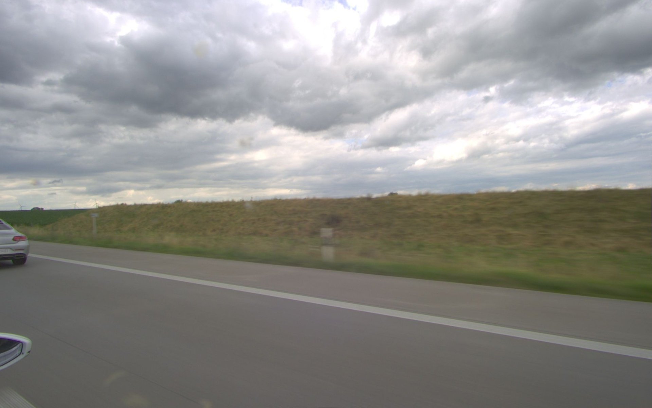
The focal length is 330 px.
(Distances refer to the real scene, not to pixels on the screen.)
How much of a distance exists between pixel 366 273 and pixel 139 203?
58.0 m

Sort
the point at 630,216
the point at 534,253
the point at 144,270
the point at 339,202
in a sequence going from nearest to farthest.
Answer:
the point at 144,270 < the point at 534,253 < the point at 630,216 < the point at 339,202

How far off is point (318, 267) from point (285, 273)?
1.03 m

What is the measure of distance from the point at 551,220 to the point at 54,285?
2761 cm

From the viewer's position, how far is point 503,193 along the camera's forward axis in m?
28.9

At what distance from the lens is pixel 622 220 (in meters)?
22.0

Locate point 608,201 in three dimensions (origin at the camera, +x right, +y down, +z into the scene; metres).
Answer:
(20.67, -0.63, 24.47)

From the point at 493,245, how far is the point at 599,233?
21.1ft

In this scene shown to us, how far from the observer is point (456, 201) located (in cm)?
3004

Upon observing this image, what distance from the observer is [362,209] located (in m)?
33.3

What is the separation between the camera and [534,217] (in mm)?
24778

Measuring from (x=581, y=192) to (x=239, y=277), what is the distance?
95.2 ft

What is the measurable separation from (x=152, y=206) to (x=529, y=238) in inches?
2042

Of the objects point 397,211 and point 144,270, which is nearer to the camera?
point 144,270

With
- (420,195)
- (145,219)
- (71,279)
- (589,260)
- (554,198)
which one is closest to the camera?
(71,279)

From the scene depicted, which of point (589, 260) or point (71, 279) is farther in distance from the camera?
point (589, 260)

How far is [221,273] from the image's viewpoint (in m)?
8.41

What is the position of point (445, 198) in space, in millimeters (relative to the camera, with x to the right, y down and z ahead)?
(11013, -1052, 30880)

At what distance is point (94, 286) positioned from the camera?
22.8 ft

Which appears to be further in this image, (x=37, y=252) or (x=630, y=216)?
(x=630, y=216)

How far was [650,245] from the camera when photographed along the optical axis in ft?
63.3

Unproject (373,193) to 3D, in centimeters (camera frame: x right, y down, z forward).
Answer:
(492, -167, 3521)

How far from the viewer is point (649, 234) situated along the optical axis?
66.2 feet
